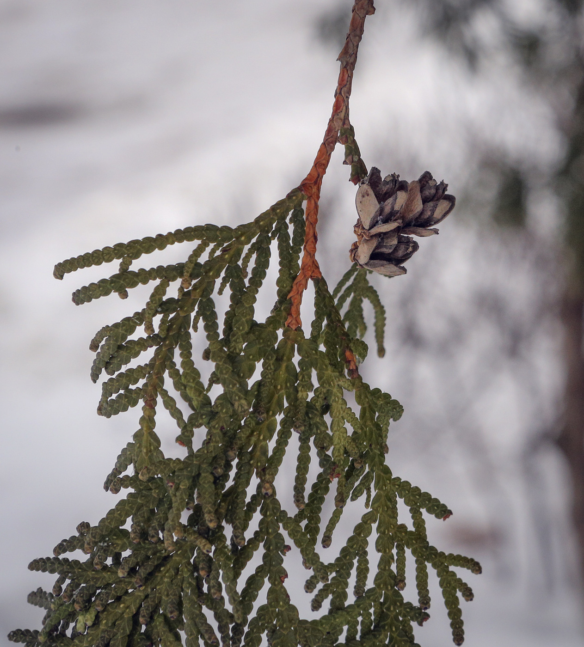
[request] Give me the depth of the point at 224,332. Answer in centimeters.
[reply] Approximately 9.3 cm
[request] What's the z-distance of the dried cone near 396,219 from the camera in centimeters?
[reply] Approximately 9.2 cm
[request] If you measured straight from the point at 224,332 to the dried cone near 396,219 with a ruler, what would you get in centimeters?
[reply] Approximately 2.1 cm
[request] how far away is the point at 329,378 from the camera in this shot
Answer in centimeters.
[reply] Approximately 9.4 cm
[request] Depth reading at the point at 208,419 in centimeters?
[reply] Approximately 9.0 cm
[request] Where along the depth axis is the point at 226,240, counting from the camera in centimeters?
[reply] Approximately 9.6 cm
